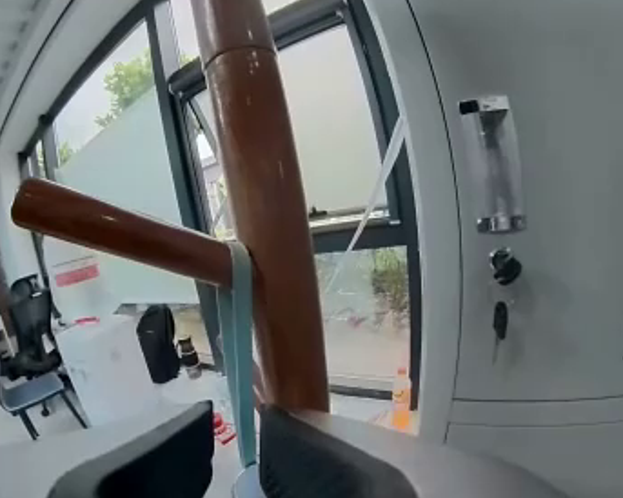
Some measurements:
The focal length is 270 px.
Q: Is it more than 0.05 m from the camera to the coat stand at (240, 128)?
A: Yes
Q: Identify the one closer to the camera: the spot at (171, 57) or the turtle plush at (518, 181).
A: I can't find the turtle plush in this picture.
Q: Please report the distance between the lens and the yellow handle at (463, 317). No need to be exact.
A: The camera can't see the yellow handle from here.
